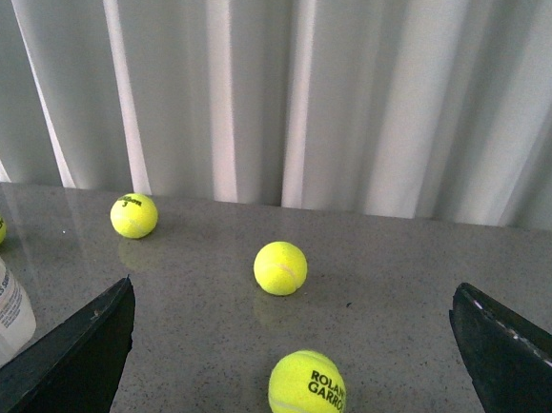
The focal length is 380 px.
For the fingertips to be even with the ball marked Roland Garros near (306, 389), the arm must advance 11 cm.
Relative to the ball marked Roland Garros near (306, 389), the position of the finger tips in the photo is higher.
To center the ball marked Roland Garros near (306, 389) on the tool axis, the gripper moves 3 cm to the right and 20 cm down.
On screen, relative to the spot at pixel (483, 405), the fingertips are higher.
